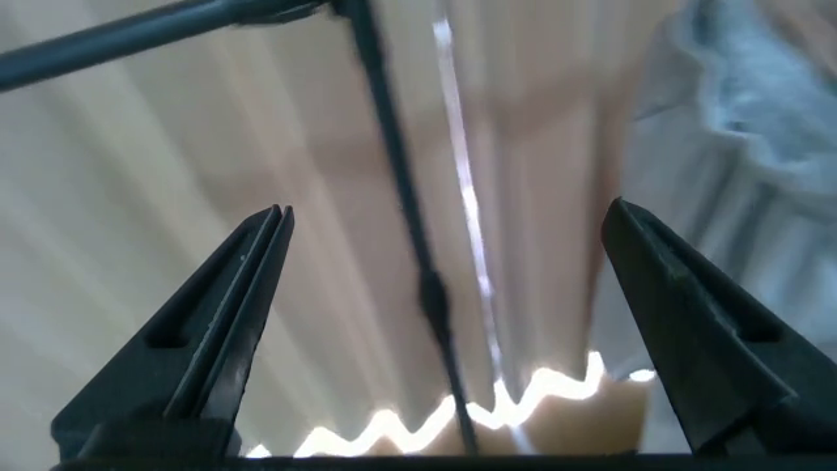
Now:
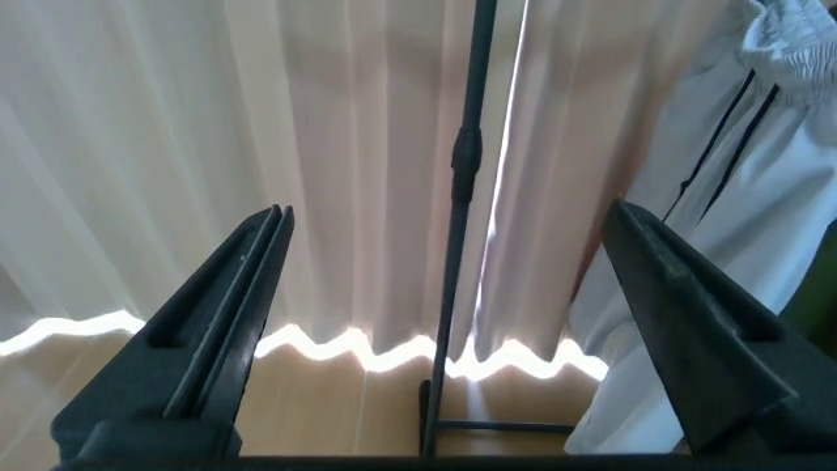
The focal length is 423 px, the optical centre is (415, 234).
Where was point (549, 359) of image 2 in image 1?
[583, 377]
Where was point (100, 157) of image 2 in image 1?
[58, 344]
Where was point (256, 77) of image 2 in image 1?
[189, 227]
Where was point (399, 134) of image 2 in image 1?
[357, 233]
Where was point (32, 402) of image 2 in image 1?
out of view
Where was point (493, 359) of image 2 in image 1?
[528, 395]
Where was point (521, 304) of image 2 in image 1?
[538, 339]
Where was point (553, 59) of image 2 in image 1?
[494, 117]
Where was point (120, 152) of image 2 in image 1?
[78, 333]
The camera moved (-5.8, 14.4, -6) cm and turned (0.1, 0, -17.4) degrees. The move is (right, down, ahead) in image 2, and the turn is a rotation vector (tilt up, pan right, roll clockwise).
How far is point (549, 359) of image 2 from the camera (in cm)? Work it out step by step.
Same point in image 1: (583, 377)
Lens distortion: small
Corrected for the turn = (583, 377) rotated by (-0.1, 0, 17.4) degrees = (533, 422)
Parallax in y = 422 - 359 = 63 px
Pixels from centre = 422 - 234 = 188 px
Depth = (focal length × move down - pixels from centre × move ahead) / parallax = (423 × 14.4 - 188 × (-6)) / 63 = (6091.2 - (-1128)) / 63 = 7219.2 / 63 = 114.6 cm
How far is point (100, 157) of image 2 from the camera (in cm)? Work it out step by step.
Same point in image 1: (58, 344)
Lens distortion: small
Corrected for the turn = (58, 344) rotated by (-0.1, 0, 17.4) degrees = (41, 233)
Parallax in y = 233 - 157 = 76 px
Pixels from centre = 233 - 234 = -1 px
Depth = (focal length × move down - pixels from centre × move ahead) / parallax = (423 × 14.4 - (-1) × (-6)) / 76 = (6091.2 - 6) / 76 = 6085.2 / 76 = 80.1 cm
